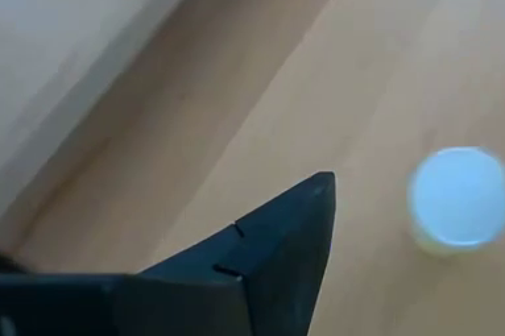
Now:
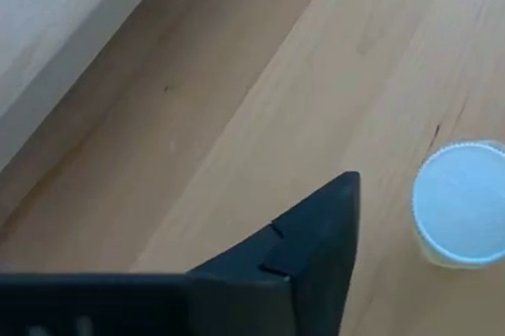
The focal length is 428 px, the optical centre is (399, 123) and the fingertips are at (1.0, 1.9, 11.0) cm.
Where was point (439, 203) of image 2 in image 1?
[438, 199]
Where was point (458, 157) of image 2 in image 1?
[450, 159]
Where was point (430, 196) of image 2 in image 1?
[429, 194]
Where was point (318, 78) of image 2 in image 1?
[321, 87]
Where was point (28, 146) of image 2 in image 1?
[55, 150]
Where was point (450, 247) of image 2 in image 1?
[447, 234]
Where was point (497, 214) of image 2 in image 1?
[485, 203]
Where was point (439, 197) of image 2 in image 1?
[437, 194]
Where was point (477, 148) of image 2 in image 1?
[470, 149]
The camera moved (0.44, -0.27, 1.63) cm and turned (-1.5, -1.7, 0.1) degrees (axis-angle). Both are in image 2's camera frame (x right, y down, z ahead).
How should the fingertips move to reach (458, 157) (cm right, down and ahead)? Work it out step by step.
Same point in image 1: (450, 159)
Lens distortion: small
With the camera's turn undone = (450, 159) rotated by (1.5, 1.7, -0.1) degrees = (463, 148)
Parallax in y = 148 - 157 = -9 px, too small to triangulate
Estimated depth: about 9.7 cm
Right of the camera = (x - centre x) * depth / focal length = (458 - 399) * 9.7 / 428 = 1.3 cm
Down from the camera = (y - centre y) * depth / focal length = (157 - 123) * 9.7 / 428 = 0.8 cm
From the fingertips = (right, down, depth) - fingertips = (1.3, 0.8, 9.7) - (1.0, 1.9, 11.0) = (0.3, -1.1, -1.3) cm
Would closing now pinch that exact spot? maybe
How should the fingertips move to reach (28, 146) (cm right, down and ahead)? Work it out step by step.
Same point in image 1: (55, 150)
Lens distortion: small
With the camera's turn undone = (55, 150) rotated by (1.5, 1.7, -0.1) degrees = (76, 139)
Parallax in x = 76 - 28 = 48 px
Pixels from centre = 76 - 399 = -323 px
Depth = (focal length * move right - pixels from centre * move ahead) / parallax = (428 * 0.44 - (-323) * 1.63) / 48 = (188.32 - (-526.49)) / 48 = 714.81 / 48 = 14.9 cm
Right of the camera: about -13.1 cm
Down from the camera: about 0.8 cm
From the fingertips = (right, down, depth) - fingertips = (-13.1, 0.8, 14.9) - (1.0, 1.9, 11.0) = (-14.1, -1.1, 3.9) cm
Would closing now pinch that exact spot? no
